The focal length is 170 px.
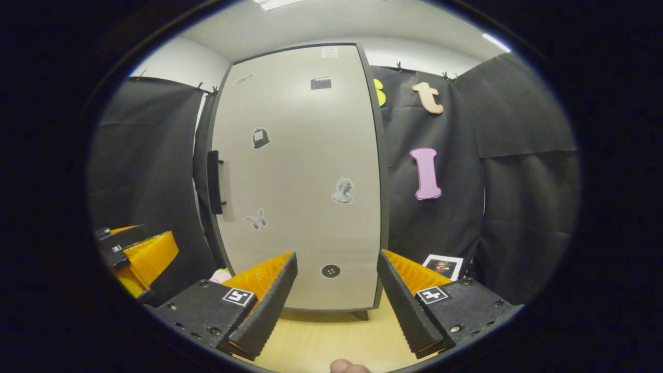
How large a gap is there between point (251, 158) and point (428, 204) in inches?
31.37

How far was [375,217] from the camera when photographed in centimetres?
31.1

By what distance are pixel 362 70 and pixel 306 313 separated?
0.80 m

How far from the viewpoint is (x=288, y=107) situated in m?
0.30

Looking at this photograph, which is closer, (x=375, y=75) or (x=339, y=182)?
(x=339, y=182)

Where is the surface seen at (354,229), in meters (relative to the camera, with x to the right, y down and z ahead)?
(0.042, 0.086, 0.316)

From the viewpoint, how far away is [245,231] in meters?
0.33

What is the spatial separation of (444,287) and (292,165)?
1.016 feet

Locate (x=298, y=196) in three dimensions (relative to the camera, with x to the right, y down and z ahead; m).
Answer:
(-0.068, 0.012, 0.316)

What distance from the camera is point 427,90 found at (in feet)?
2.31

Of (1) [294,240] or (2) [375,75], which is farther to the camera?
(2) [375,75]

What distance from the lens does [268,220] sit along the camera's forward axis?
1.067 feet

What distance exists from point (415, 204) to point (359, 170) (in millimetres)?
587

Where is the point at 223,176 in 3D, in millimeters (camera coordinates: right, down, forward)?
(-252, -35, 321)

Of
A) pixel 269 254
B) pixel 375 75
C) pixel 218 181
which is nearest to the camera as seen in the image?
pixel 218 181

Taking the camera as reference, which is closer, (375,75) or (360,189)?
(360,189)

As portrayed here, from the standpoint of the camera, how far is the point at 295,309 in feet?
1.15

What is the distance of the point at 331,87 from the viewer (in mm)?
290

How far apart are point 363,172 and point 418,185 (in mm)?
576

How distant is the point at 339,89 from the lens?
0.951 ft

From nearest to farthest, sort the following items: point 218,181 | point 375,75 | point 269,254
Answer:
point 218,181 → point 269,254 → point 375,75

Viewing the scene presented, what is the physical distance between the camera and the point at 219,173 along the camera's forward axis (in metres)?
0.32

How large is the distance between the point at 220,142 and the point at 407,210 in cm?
81.2
